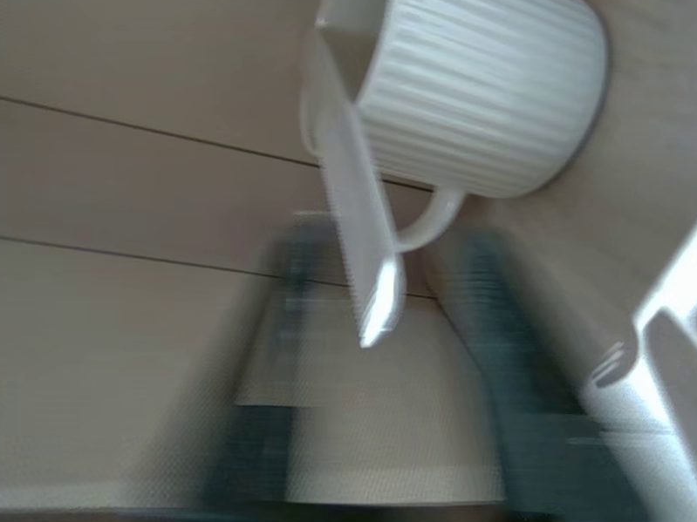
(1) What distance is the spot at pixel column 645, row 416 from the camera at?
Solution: 0.172m
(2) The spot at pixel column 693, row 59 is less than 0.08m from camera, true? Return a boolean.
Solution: false
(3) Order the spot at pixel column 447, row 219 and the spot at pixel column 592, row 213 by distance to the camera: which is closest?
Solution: the spot at pixel column 592, row 213
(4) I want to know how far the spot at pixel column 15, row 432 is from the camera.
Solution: 0.149m
